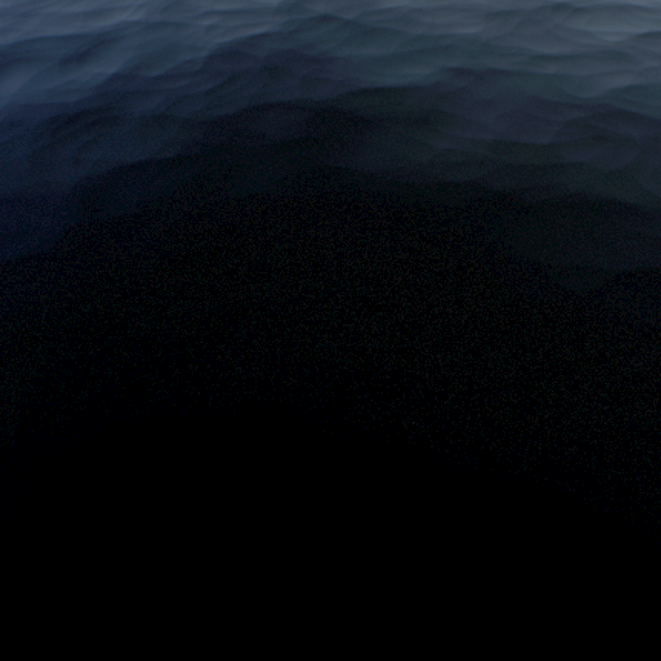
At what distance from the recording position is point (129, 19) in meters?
32.1

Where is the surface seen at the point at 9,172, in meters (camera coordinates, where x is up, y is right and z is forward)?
(6.68, -13.72, 21.94)

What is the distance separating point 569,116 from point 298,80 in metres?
13.3

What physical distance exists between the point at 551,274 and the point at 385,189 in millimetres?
7321

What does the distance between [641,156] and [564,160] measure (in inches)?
129

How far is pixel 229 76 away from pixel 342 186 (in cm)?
1133

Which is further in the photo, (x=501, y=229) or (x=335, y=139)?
(x=335, y=139)

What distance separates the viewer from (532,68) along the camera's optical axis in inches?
1037

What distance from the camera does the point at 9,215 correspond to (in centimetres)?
2002

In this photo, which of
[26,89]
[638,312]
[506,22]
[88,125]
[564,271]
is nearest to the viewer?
[638,312]

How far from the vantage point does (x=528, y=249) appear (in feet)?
58.1

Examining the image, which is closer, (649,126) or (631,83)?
(649,126)

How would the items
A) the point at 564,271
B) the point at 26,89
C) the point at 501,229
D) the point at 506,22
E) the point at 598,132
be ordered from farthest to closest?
1. the point at 506,22
2. the point at 26,89
3. the point at 598,132
4. the point at 501,229
5. the point at 564,271

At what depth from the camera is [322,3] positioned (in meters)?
32.6

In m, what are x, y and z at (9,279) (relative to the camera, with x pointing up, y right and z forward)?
(1.75, -11.24, 17.70)

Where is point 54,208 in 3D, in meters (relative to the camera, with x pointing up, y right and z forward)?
(4.79, -10.96, 20.21)

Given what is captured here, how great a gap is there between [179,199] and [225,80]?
9862mm

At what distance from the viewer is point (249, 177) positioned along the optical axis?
21123mm

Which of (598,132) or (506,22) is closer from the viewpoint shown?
(598,132)

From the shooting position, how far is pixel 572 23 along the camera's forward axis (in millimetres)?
29607

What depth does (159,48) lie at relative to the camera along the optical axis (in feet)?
96.1

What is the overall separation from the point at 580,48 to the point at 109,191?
25467 mm

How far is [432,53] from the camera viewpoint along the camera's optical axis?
27.9 m
